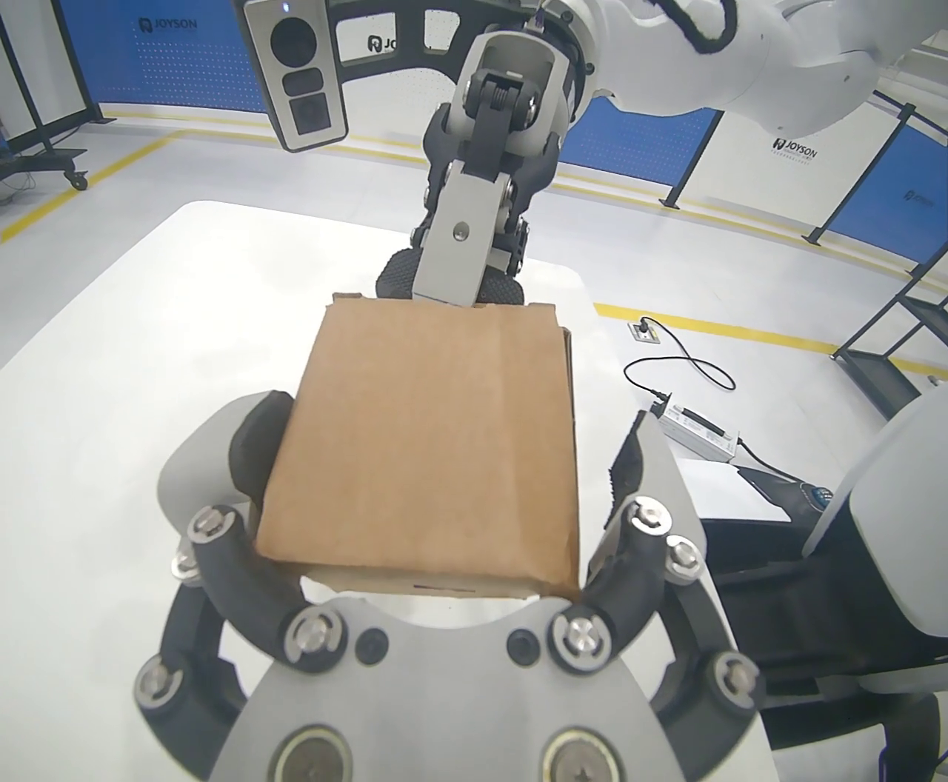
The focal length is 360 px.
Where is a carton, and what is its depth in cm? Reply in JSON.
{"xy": [431, 460], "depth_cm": 9.6}
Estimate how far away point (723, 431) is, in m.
1.16
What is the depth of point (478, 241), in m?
0.12
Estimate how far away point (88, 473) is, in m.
0.23
